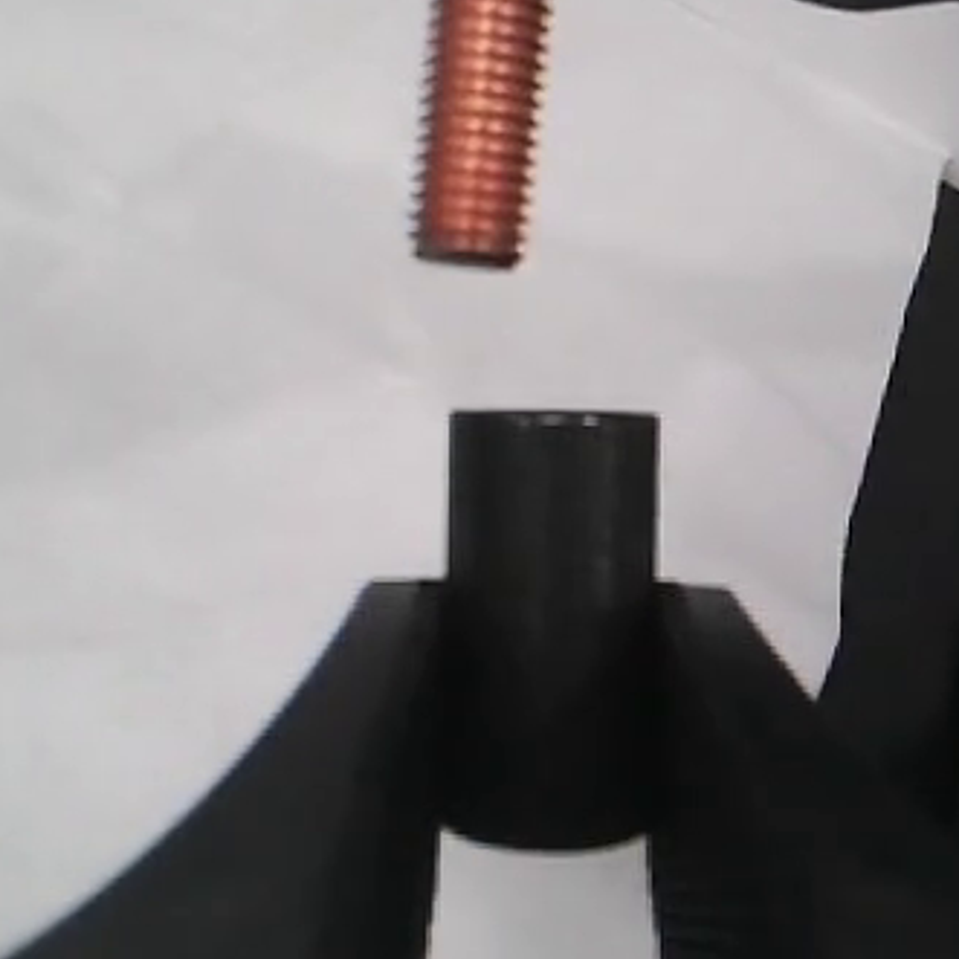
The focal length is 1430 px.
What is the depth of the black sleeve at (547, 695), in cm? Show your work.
True size ~ 3.3 cm
Edge pixels: (547, 412), (547, 850)
Apparent size = 850 - 412 = 438 px
Depth = focal length * true size / apparent size = 1430 * 3.3 / 438 = 10.8 cm
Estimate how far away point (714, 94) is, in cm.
73.2
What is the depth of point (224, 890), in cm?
7.2
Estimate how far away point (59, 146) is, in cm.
52.8
